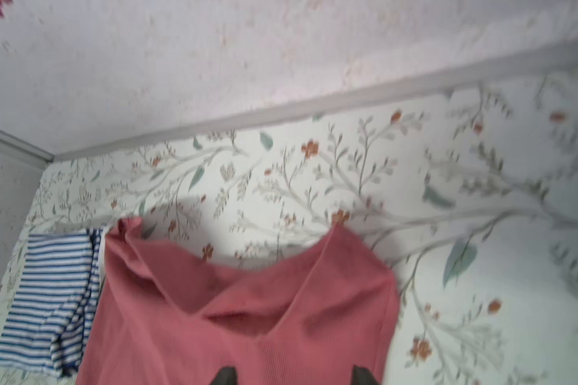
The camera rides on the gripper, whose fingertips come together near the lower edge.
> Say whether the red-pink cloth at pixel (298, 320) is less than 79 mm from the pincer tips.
no
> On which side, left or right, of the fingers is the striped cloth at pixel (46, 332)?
left
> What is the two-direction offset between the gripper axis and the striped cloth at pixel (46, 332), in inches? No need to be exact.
left: 12, then down: 7
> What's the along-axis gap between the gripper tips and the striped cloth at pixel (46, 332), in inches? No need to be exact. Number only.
7
